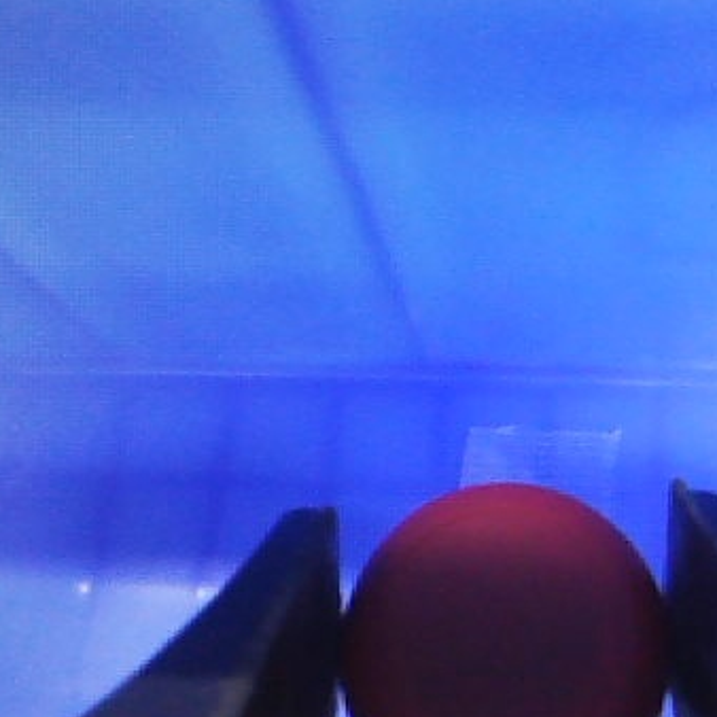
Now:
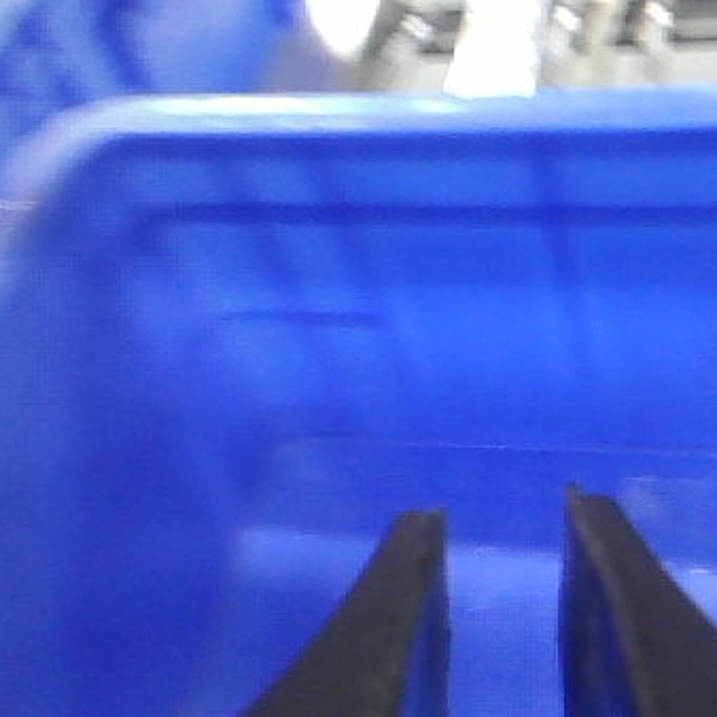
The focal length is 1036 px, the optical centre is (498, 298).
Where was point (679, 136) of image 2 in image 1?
out of view
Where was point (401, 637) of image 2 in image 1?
on the gripper
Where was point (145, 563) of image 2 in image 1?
out of view
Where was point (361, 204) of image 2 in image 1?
out of view
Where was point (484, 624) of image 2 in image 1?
out of view
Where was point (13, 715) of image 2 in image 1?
out of view
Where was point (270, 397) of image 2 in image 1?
out of view
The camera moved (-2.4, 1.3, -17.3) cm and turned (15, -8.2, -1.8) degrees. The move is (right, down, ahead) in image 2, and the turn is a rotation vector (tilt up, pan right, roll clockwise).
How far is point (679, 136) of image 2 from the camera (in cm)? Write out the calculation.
In image 1: out of view, so can't triangulate
Depth by eye ~ 24.8 cm
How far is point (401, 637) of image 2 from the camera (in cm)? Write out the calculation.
In image 1: it moves with the camera, so can't triangulate
Depth by eye ~ 8.5 cm
